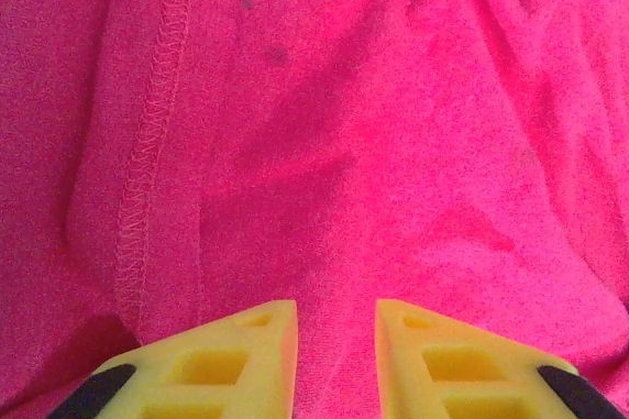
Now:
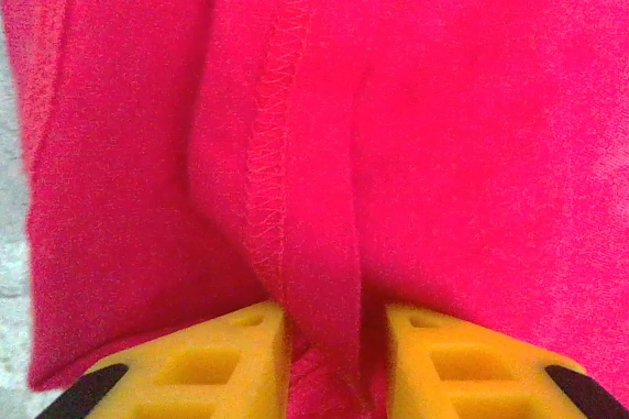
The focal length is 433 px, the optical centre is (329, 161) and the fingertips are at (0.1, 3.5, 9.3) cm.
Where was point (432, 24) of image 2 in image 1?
[259, 111]
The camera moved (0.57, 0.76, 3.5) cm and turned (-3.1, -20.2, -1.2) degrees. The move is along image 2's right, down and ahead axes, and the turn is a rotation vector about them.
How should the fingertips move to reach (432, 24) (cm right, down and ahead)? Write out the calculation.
In image 1: (259, 111)
Lens distortion: small
Without the rotation = (259, 111) rotated by (3.1, 20.2, 1.2) degrees = (415, 87)
Parallax in y = 87 − 24 = 63 px
Pixels from centre = 87 − 161 = -74 px
Depth = (focal length × move down − pixels from centre × move ahead) / parallax = (433 × 0.76 − (-74) × 3.5) / 63 = (329.08 − (-259)) / 63 = 588.08 / 63 = 9.3 cm
Right of the camera = (x − centre x) × depth / focal length = (432 − 329) × 9.3 / 433 = 2.2 cm
Down from the camera = (y − centre y) × depth / focal length = (24 − 161) × 9.3 / 433 = -2.9 cm
From the fingertips = (right, down, depth) − fingertips = (2.2, -2.9, 9.3) − (0.1, 3.5, 9.3) = (2.1, -6.4, 0.0) cm
Between the fingers? no
